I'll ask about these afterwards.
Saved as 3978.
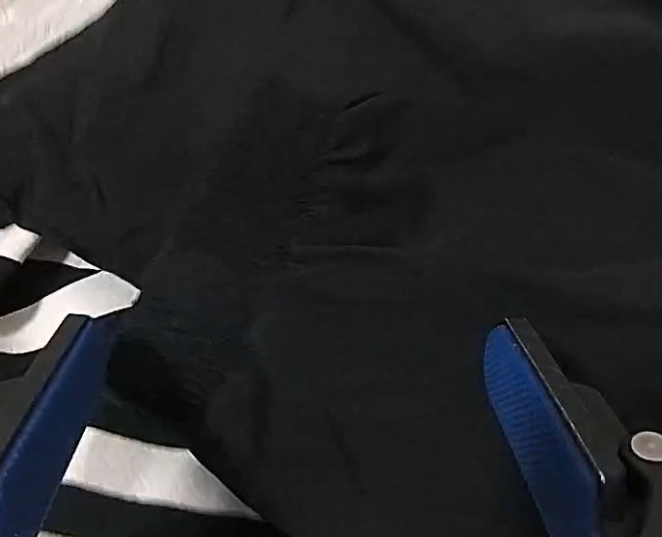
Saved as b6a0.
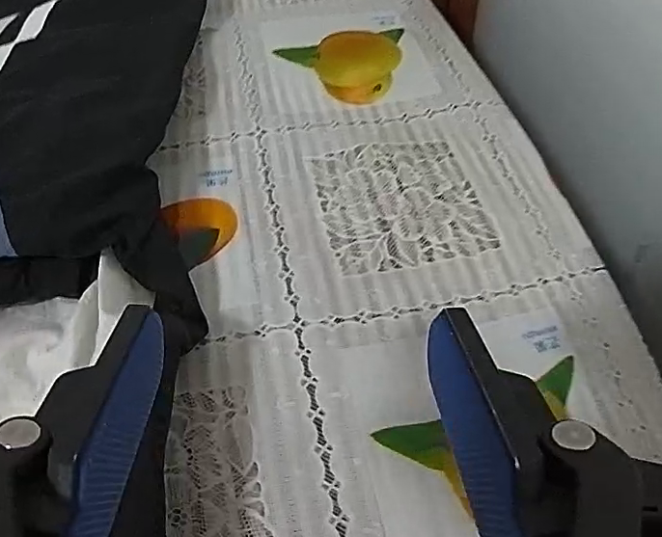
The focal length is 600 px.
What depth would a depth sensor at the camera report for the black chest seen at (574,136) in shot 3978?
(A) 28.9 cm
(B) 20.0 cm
B
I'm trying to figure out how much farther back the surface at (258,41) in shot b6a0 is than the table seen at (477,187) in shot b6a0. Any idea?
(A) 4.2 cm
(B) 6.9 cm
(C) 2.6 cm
B
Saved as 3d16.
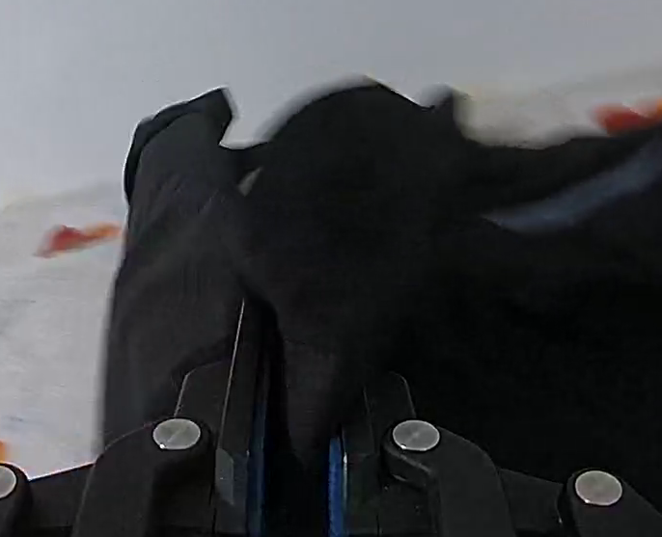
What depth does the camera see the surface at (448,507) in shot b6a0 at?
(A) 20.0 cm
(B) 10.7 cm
A
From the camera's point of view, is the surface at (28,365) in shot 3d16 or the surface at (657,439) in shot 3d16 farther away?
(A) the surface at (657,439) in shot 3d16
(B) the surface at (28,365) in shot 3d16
B
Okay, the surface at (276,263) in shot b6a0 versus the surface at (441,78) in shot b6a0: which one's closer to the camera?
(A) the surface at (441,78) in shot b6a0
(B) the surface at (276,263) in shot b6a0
B
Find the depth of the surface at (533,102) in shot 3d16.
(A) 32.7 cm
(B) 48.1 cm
B
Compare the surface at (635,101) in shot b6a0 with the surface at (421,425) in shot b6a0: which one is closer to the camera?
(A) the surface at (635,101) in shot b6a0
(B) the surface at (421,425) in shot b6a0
B
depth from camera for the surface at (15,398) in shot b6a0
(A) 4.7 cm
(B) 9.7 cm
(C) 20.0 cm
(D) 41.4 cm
C
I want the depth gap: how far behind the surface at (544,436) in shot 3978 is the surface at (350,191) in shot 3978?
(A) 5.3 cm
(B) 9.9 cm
B
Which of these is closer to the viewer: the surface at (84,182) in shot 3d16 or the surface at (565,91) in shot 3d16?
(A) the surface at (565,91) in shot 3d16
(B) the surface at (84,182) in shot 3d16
A
